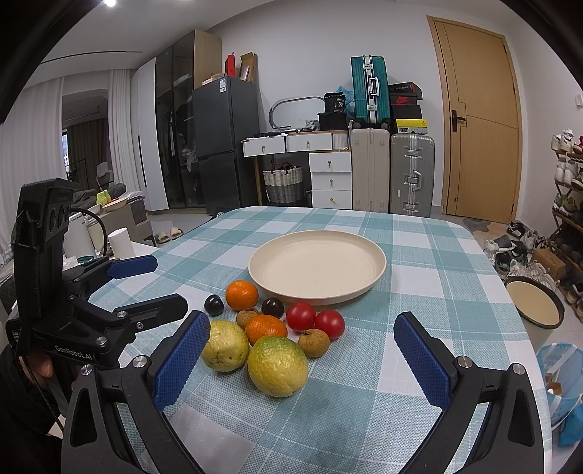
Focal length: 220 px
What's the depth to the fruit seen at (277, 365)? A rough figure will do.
It's roughly 14 centimetres from the lens.
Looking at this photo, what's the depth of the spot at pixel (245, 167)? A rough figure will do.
202 centimetres from the camera.
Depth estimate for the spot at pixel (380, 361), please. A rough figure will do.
It's about 18 centimetres away.
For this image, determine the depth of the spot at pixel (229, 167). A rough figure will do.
198 centimetres from the camera.
